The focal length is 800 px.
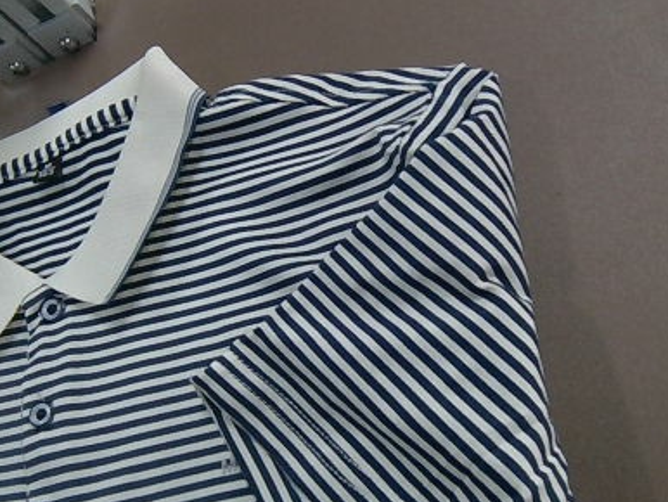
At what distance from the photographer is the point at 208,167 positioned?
14.48 inches

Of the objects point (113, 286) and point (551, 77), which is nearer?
point (551, 77)

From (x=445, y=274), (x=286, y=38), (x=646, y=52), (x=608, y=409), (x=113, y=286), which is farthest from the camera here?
(x=286, y=38)

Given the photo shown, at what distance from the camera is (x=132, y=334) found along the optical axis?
1.127 ft

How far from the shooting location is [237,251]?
1.105ft

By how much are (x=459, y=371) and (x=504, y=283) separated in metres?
0.04

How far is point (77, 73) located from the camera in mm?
426

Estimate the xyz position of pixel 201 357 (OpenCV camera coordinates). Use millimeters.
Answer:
(-54, 44, 326)

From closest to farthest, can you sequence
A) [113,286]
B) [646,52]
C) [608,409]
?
[608,409]
[646,52]
[113,286]

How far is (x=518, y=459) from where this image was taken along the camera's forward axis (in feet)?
0.79

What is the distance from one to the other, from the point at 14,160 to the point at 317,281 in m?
0.19

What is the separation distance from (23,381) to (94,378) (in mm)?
36

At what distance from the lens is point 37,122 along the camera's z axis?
423mm

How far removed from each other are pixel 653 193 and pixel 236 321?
166 mm

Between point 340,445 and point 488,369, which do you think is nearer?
point 488,369

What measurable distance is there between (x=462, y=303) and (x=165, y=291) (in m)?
0.14

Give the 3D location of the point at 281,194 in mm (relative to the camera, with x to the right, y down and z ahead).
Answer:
(-22, -23, 340)

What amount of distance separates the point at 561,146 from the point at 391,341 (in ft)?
0.33

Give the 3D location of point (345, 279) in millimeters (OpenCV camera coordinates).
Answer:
(4, 11, 302)

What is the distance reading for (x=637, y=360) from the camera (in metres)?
0.26

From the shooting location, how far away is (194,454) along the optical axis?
0.31 metres

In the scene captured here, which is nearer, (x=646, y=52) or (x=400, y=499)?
(x=400, y=499)

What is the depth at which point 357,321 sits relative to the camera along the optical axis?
11.53 inches
